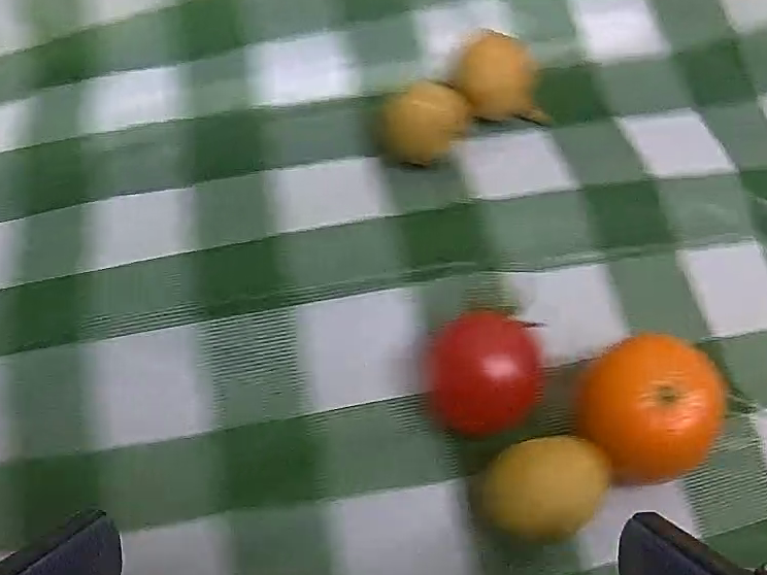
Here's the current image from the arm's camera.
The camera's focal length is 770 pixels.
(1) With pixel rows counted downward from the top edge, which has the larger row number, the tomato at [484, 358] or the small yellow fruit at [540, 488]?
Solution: the small yellow fruit
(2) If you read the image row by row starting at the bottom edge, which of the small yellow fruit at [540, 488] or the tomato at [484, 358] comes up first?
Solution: the small yellow fruit
